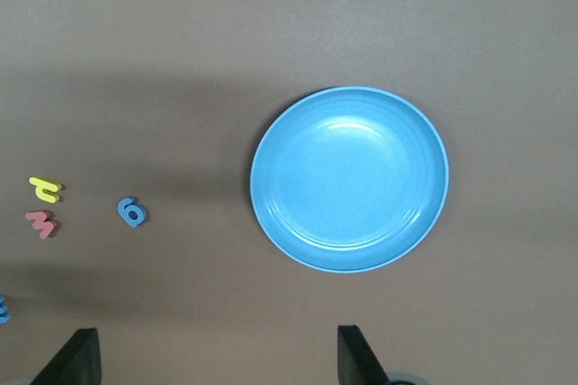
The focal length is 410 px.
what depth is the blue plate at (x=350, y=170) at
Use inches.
16.6 in

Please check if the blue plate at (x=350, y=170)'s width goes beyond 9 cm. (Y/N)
Y

